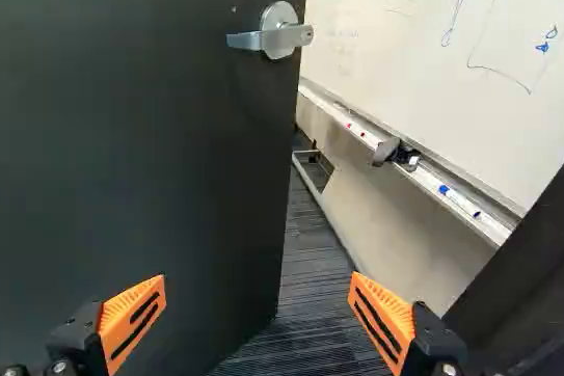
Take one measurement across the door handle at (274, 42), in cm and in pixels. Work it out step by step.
Physical size ~ 7.9 cm
Endpoints: (259, 20), (285, 57)
Size in pixels = sqrt((285 - 259)**2 + (57 - 20)**2) = 45 px
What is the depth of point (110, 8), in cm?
29.1
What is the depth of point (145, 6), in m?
0.313
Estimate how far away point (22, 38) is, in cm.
25.4
